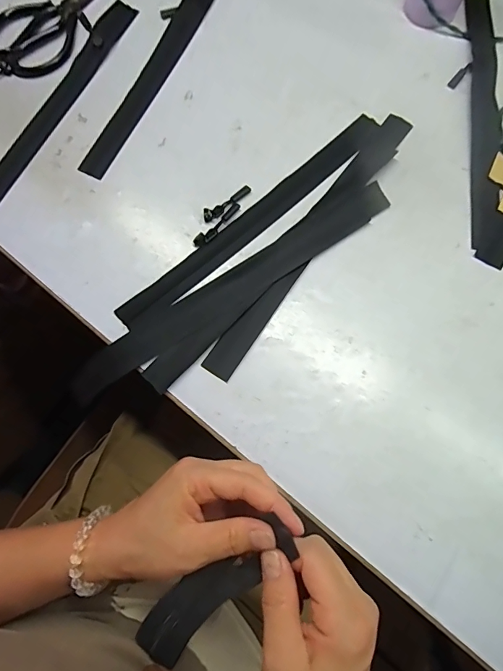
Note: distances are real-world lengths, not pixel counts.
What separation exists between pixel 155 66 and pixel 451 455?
1.757 feet

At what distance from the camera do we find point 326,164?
18.02 inches

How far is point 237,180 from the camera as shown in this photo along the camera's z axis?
0.449 m

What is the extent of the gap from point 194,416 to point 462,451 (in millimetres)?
249

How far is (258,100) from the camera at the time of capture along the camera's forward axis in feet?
1.587

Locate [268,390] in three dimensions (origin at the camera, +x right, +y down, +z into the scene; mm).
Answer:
(17, 53, 391)

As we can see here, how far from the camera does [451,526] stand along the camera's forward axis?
0.352 m

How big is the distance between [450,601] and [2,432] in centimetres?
89.9

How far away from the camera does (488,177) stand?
44.3 centimetres

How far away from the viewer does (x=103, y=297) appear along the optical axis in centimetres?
41.1

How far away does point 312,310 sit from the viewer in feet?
1.343

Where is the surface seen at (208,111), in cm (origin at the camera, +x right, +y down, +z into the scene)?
(-5.0, -25.6, 47.9)

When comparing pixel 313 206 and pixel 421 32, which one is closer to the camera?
pixel 313 206

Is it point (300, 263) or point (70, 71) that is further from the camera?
point (70, 71)

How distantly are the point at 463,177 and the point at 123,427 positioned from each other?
0.487m

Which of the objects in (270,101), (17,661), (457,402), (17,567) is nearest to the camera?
(17,661)

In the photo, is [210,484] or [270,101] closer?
[210,484]

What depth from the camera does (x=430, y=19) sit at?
499 mm

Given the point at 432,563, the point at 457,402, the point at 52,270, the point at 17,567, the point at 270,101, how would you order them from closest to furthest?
1. the point at 17,567
2. the point at 432,563
3. the point at 457,402
4. the point at 52,270
5. the point at 270,101

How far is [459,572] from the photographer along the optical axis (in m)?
0.340

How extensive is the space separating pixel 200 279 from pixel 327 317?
0.134m

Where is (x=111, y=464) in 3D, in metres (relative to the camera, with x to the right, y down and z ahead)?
(-0.170, 0.156, 0.489)

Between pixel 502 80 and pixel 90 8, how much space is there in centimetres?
50.0
